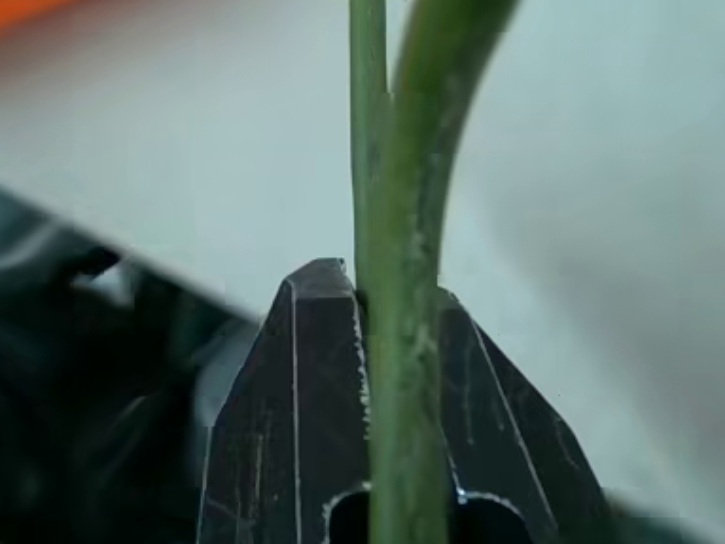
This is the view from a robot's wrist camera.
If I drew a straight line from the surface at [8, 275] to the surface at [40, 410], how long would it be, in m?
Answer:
0.112 m
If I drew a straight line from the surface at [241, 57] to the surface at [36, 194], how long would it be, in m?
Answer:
0.080 m
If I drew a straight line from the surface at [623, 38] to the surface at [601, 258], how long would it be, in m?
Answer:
0.047 m
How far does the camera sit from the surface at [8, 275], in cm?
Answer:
41.8 cm
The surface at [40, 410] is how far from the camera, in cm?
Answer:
34.2 cm
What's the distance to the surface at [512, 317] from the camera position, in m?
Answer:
0.174 m
